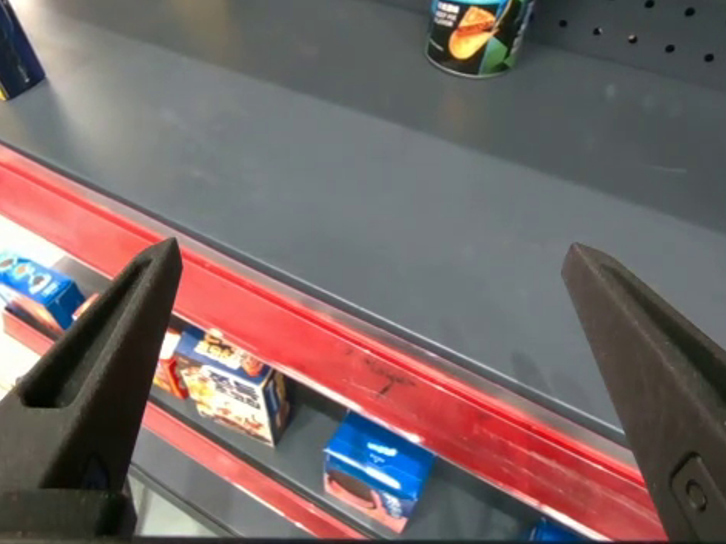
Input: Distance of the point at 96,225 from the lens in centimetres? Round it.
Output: 30
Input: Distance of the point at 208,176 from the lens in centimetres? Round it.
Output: 31
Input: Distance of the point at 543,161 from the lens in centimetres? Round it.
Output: 35
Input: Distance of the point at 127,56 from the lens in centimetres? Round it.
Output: 40
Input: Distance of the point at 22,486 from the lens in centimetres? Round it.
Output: 6
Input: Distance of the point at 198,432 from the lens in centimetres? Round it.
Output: 62
